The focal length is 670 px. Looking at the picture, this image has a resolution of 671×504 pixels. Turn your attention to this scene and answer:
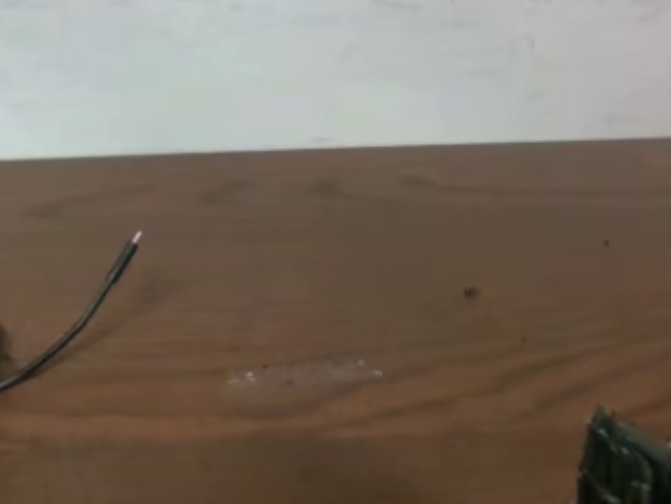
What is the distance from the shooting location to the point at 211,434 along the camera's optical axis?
31.0cm

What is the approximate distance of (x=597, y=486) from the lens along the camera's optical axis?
91 millimetres

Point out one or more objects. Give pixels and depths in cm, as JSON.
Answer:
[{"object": "pale wall", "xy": [238, 13], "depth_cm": 53.1}]

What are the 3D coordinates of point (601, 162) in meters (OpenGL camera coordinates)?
(0.215, 0.074, -0.589)

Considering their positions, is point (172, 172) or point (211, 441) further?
point (172, 172)

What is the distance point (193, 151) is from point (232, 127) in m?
0.042

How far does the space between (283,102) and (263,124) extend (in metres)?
0.027

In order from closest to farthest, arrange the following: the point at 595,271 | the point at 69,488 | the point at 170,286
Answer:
the point at 69,488 → the point at 170,286 → the point at 595,271

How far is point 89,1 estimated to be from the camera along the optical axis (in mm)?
506

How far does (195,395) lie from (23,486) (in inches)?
3.59

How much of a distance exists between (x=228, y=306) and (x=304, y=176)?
0.186 meters

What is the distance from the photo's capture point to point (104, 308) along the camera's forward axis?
0.390 metres

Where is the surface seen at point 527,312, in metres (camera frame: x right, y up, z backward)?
(0.107, -0.035, -0.404)

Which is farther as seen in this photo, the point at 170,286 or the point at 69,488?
the point at 170,286

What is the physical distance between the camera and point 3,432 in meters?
0.302

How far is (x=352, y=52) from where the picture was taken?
562mm

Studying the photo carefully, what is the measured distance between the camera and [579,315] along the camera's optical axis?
404 mm

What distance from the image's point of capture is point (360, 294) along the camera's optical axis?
41.3cm
